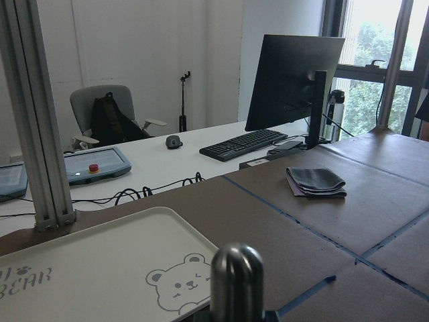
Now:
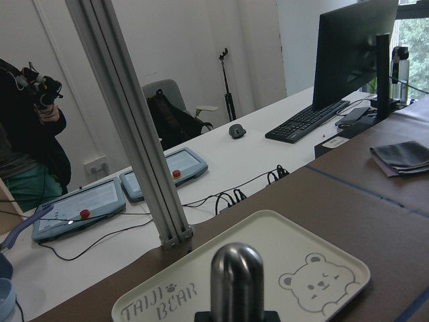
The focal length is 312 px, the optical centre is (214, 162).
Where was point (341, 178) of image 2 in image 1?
[251, 190]
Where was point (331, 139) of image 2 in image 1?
[257, 160]
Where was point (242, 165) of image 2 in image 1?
[166, 172]
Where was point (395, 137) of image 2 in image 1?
[313, 164]
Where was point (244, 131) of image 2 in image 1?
[181, 144]
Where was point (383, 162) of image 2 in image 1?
[294, 182]
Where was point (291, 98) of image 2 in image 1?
[235, 124]
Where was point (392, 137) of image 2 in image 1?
[310, 164]
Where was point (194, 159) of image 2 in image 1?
[119, 159]
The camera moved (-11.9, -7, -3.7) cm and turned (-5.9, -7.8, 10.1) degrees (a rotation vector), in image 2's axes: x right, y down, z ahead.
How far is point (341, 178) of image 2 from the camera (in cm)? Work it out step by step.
Match in image 1: (251, 190)
Lens distortion: small
Without the rotation = (251, 190) rotated by (5.9, 7.8, -10.1) degrees = (296, 147)
Shift in x = 296 − 341 = -45 px
Pixels from centre = 296 − 214 = 82 px
Depth = (focal length × move right − pixels from centre × move ahead) ÷ shift = (312 × (-11.9) − 82 × (-3.7)) ÷ (-45) = (-3712.8 − (-303.4)) ÷ (-45) = -3409.4 ÷ (-45) = 75.8 cm
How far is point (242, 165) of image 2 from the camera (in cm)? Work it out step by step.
Match in image 1: (166, 172)
Lens distortion: small
Without the rotation = (166, 172) rotated by (5.9, 7.8, -10.1) degrees = (208, 144)
Shift in x = 208 − 242 = -34 px
Pixels from centre = 208 − 214 = -6 px
Depth = (focal length × move right − pixels from centre × move ahead) ÷ shift = (312 × (-11.9) − (-6) × (-3.7)) ÷ (-34) = (-3712.8 − 22.2) ÷ (-34) = -3735 ÷ (-34) = 109.9 cm
